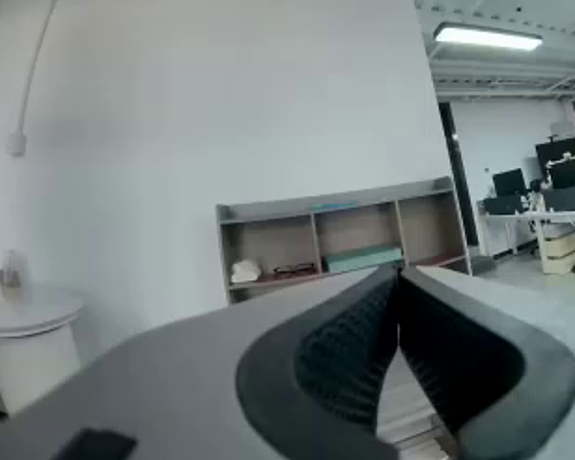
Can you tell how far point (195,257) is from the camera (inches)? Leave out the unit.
44.0
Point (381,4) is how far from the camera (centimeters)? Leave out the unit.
103.9
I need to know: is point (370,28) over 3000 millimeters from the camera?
No
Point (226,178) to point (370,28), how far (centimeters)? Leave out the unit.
93.7
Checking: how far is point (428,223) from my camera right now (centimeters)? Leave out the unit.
109.7
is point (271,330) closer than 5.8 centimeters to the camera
No
